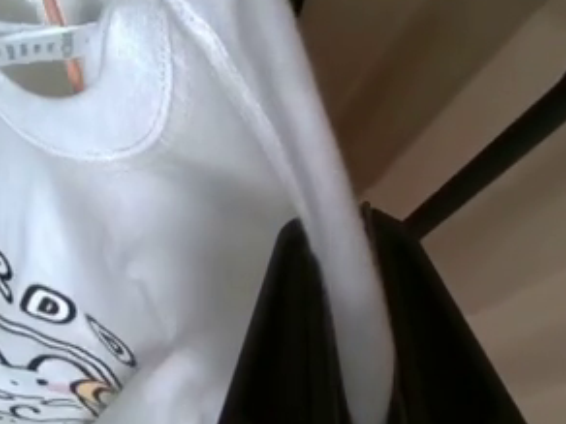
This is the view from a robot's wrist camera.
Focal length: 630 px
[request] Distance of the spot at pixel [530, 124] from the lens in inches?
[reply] approximately 13.6 inches
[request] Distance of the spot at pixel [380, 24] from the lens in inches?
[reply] approximately 28.4 inches
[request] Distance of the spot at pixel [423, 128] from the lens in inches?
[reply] approximately 30.3 inches
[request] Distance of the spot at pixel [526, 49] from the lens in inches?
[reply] approximately 24.9 inches
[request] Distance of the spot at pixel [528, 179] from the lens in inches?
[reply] approximately 28.4 inches
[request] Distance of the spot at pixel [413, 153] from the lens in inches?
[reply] approximately 31.6 inches
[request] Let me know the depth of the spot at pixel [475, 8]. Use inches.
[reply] approximately 25.2 inches
